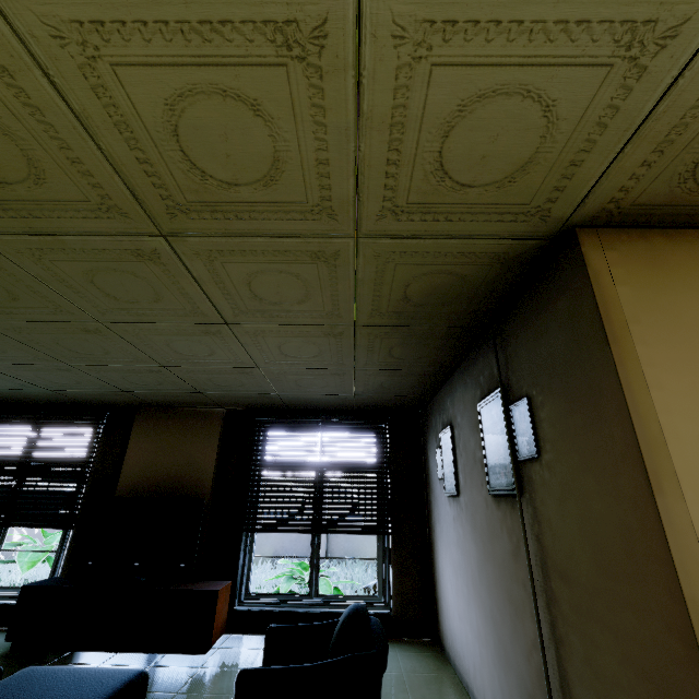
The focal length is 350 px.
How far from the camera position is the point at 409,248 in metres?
1.87

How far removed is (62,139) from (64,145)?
3 cm

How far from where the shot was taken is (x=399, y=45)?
1.03 metres

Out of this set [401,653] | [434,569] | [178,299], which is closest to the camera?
[178,299]

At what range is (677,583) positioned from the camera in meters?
1.12

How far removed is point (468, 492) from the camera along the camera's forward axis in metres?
3.18

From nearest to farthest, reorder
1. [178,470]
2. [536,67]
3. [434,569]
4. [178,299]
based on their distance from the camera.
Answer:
[536,67], [178,299], [434,569], [178,470]

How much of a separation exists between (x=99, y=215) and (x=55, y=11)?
34.0 inches

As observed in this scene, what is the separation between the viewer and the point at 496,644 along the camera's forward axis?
251 centimetres

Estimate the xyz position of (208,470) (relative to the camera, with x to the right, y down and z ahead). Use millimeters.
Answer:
(-2004, 1710, 4953)

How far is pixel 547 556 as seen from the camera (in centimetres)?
187

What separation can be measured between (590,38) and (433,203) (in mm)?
696

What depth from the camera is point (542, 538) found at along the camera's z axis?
6.32 feet

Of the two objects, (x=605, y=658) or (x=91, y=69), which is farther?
(x=605, y=658)

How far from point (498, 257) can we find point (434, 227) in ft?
1.50

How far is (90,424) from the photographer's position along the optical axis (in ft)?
17.2

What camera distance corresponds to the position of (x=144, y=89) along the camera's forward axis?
45.5 inches

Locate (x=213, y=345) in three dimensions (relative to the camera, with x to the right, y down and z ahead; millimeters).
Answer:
(-1217, -34, 3129)

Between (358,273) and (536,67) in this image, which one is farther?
(358,273)

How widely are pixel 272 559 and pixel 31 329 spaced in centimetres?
952

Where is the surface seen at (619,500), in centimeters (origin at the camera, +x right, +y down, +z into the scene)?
(106, 59, 137)

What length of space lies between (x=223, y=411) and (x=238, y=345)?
254cm

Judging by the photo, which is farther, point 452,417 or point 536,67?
point 452,417
